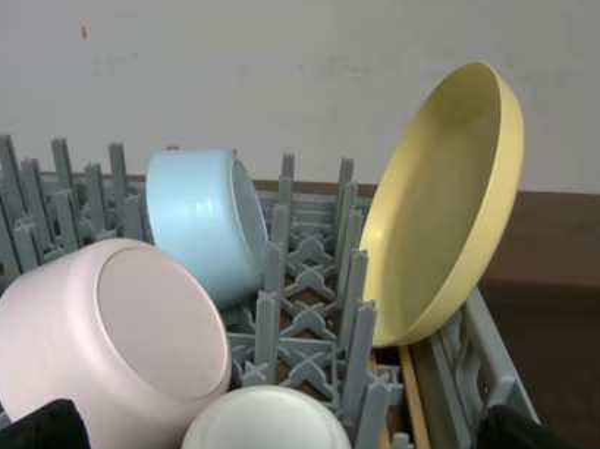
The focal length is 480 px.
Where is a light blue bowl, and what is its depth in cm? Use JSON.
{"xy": [206, 212], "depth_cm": 28.6}
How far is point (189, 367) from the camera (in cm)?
22.1
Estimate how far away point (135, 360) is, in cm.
19.6
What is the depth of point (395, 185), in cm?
37.2
